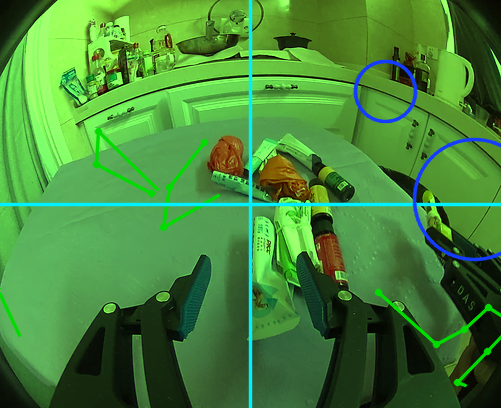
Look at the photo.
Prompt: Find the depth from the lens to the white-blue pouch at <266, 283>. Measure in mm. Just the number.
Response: 121

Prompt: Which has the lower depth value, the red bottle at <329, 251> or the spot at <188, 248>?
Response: red bottle at <329, 251>

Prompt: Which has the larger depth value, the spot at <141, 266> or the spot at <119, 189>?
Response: spot at <119, 189>

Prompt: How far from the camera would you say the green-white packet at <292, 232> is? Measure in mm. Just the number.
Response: 149

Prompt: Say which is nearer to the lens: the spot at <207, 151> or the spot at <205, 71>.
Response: spot at <207, 151>

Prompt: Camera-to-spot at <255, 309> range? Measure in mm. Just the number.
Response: 116

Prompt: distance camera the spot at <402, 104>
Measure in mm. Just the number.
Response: 463

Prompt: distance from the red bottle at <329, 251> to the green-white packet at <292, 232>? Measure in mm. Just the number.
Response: 34

